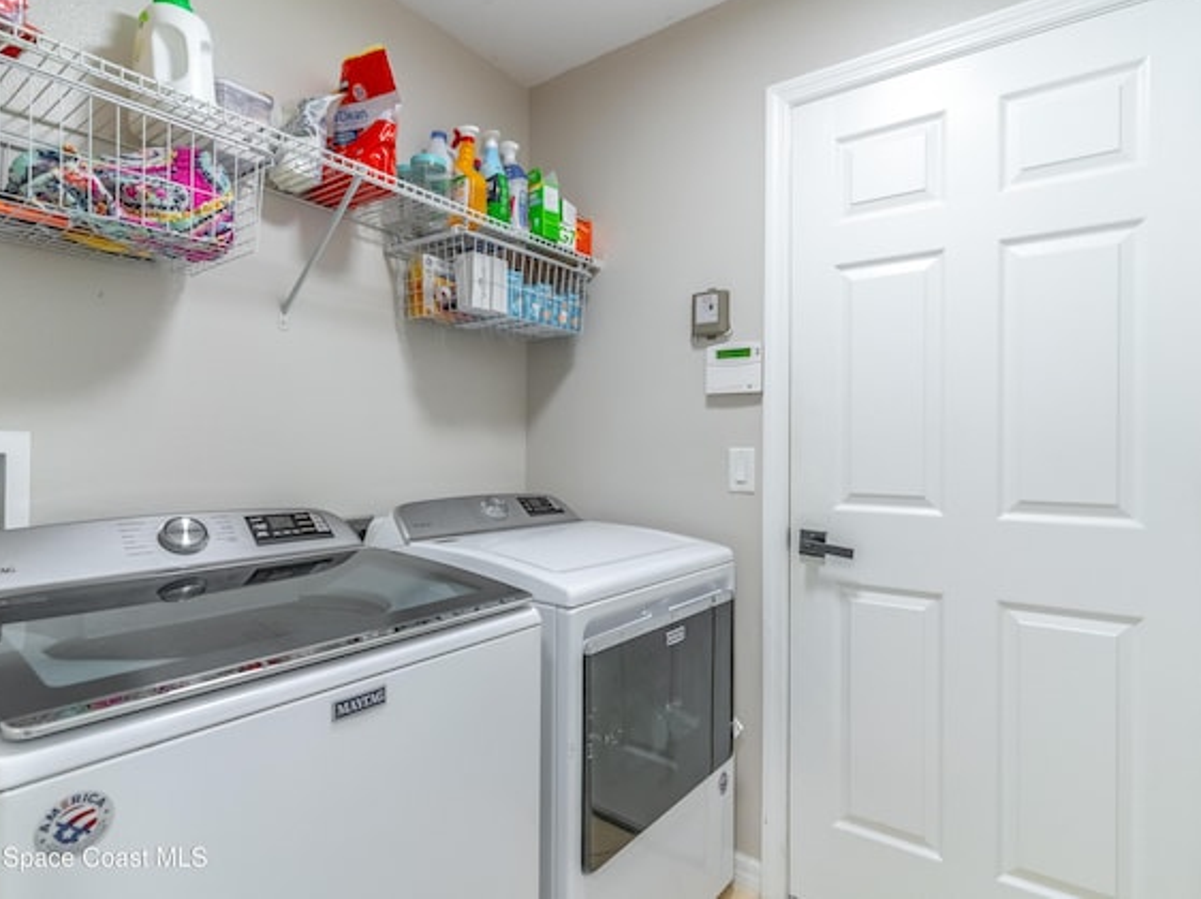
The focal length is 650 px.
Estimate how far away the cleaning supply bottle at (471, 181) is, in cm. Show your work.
Edge pixels: (468, 125), (469, 221)
True size ≈ 26.4 cm
Apparent size = √((469 − 468)² + (221 − 125)²) = 96 px
Distance = focal length × true size ÷ apparent size = 650 × 26.4 ÷ 96 = 178.8 cm
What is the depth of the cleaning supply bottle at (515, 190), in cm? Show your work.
Edge pixels: (510, 140), (523, 230)
True size ≈ 26.9 cm
Apparent size = √((523 − 510)² + (230 − 140)²) = 91 px
Distance = focal length × true size ÷ apparent size = 650 × 26.9 ÷ 91 = 192.1 cm
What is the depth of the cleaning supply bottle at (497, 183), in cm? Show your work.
Edge pixels: (490, 131), (500, 222)
True size ≈ 26.5 cm
Apparent size = √((500 − 490)² + (222 − 131)²) = 92 px
Distance = focal length × true size ÷ apparent size = 650 × 26.5 ÷ 92 = 187.2 cm
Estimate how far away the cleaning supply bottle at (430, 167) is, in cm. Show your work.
Edge pixels: (436, 130), (436, 194)
True size ≈ 16.7 cm
Apparent size = 194 − 130 = 64 px
Distance = focal length × true size ÷ apparent size = 650 × 16.7 ÷ 64 = 169.6 cm
